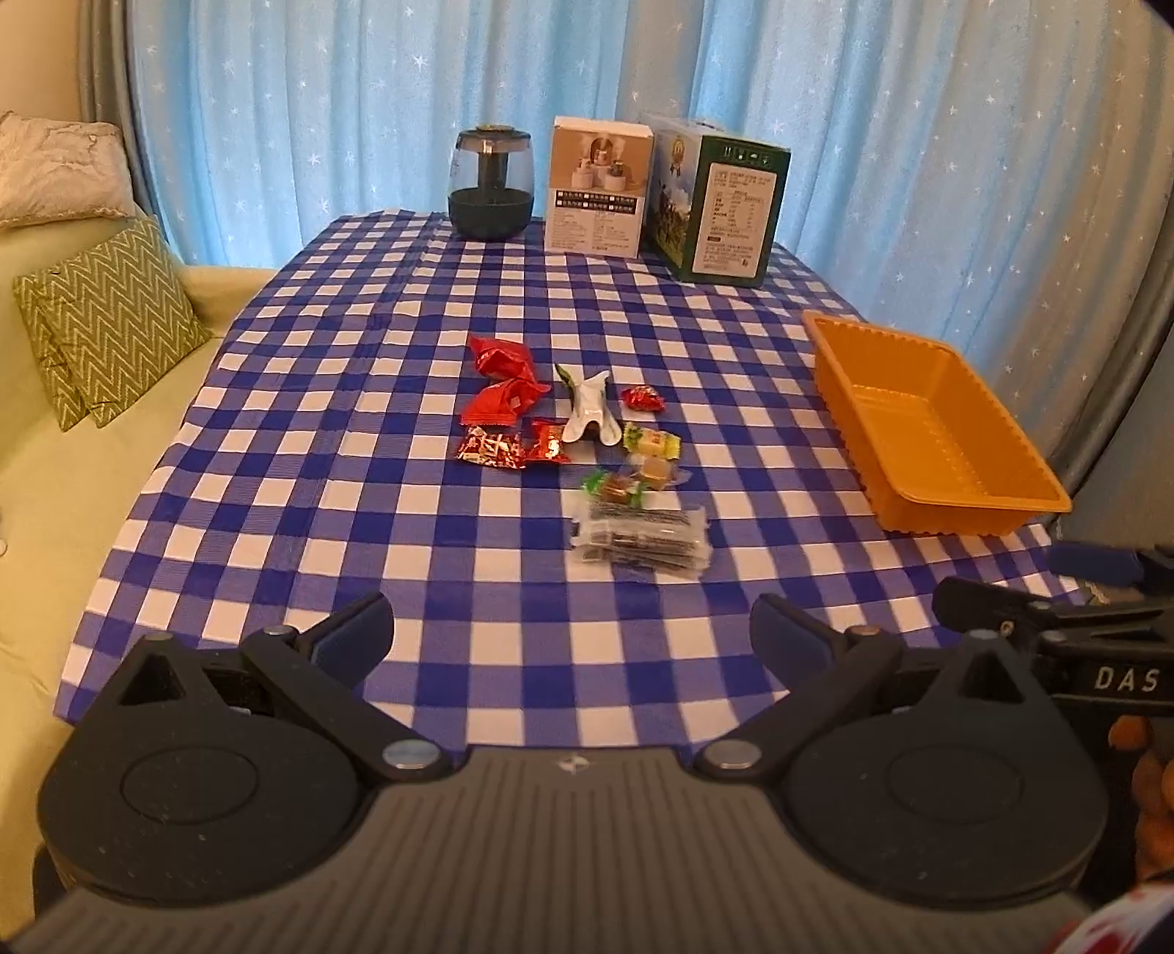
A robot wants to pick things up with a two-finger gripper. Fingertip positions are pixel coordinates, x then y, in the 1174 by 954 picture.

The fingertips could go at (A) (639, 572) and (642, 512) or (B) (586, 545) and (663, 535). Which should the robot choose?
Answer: A

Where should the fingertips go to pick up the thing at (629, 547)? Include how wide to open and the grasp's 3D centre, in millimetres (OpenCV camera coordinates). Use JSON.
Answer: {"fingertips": [[602, 490], [618, 590]], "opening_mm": 85, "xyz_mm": [25, 47, 356]}

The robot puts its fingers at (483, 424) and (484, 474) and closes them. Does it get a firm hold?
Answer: No

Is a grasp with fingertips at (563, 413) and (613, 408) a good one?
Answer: Yes

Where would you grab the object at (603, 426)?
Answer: [[539, 413], [542, 483]]

